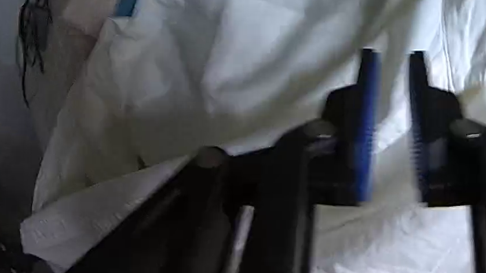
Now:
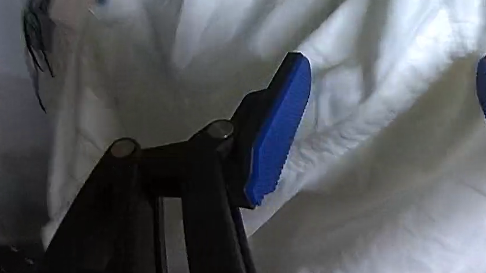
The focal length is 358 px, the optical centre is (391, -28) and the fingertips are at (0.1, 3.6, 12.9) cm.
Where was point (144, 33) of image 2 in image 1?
[169, 53]
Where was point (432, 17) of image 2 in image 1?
[436, 60]
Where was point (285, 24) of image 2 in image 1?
[310, 60]
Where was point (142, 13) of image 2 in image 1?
[169, 33]
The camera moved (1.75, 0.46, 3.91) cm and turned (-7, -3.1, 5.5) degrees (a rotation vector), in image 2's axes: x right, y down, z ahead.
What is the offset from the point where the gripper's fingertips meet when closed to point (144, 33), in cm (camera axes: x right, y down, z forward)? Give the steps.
Match in image 1: (169, 53)
Lens distortion: too large to triangulate
Depth ~ 18.4 cm
Right of the camera ~ -15.6 cm
Down from the camera ~ 3.8 cm
From the fingertips = (right, down, depth) - fingertips = (-15.6, 3.8, 18.4) - (0.1, 3.6, 12.9) = (-15.7, 0.2, 5.5) cm
Between the fingers? no
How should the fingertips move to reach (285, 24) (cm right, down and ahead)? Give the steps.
Match in image 1: (310, 60)
Lens distortion: small
Corrected for the turn = (310, 60) rotated by (7, 3.1, -5.5) degrees = (338, 20)
Disparity in x = 338 - 285 = 53 px
Pixels from centre = 338 - 391 = -53 px
Depth = (focal length * move right - pixels from centre * move ahead) / disparity = (358 * 1.75 - (-53) * 3.91) / 53 = (626.5 - (-207.23)) / 53 = 833.73 / 53 = 15.7 cm
Right of the camera ~ -4.8 cm
Down from the camera ~ 2.4 cm
From the fingertips = (right, down, depth) - fingertips = (-4.8, 2.4, 15.7) - (0.1, 3.6, 12.9) = (-4.9, -1.2, 2.8) cm
Between the fingers? no
